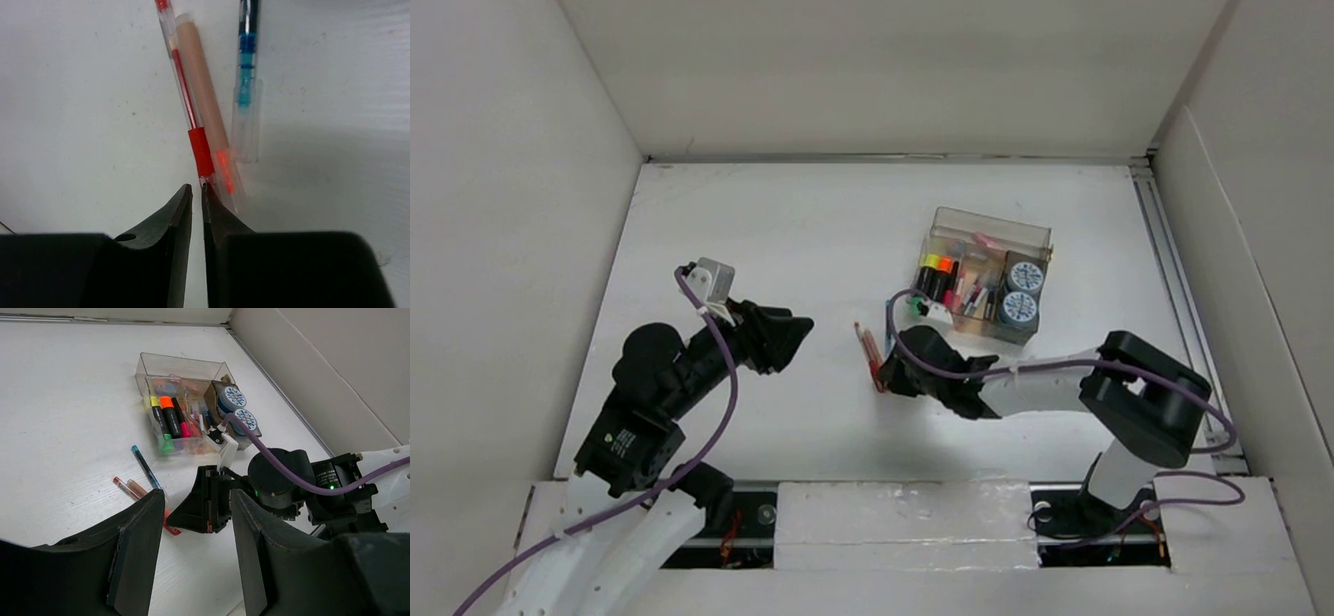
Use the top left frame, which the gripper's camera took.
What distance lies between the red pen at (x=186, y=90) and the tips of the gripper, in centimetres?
Roughly 6.1 centimetres.
